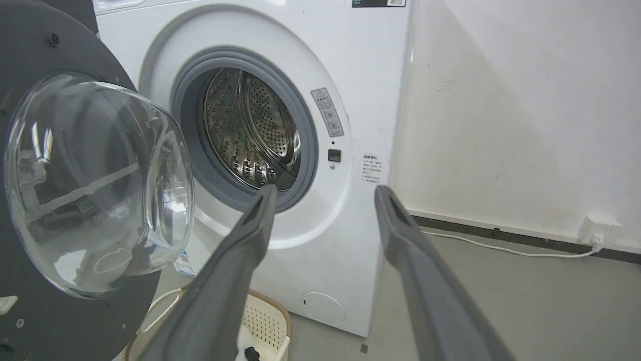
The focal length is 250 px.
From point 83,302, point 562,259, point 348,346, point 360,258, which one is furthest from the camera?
point 562,259

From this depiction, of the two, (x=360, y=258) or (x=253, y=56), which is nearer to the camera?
(x=253, y=56)

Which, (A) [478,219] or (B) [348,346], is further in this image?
(A) [478,219]

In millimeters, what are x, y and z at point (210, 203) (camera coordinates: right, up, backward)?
(-264, -63, -599)

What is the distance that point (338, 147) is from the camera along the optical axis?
41.5cm

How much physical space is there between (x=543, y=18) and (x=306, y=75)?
70.1 cm

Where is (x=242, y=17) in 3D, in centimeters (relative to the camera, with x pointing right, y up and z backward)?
(-11.9, 24.7, -37.6)

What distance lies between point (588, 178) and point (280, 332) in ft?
3.321

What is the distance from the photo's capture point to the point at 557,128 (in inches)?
27.98

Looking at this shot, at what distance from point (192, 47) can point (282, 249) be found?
0.433m

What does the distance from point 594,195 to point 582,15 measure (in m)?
0.545

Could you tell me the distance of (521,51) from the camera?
0.663 meters

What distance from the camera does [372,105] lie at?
1.142ft

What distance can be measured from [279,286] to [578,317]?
2.721 feet

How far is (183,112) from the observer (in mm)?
520

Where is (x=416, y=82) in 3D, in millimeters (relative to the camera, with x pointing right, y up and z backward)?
(313, 305, -788)

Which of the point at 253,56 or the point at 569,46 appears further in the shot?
the point at 569,46

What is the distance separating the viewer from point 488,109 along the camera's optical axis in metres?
0.755

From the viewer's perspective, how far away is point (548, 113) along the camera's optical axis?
704mm

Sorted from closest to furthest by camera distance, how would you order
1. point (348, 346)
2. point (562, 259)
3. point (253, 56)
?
point (253, 56) → point (348, 346) → point (562, 259)

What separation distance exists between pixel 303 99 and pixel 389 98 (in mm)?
140

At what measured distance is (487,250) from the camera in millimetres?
884

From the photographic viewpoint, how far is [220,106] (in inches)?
24.34
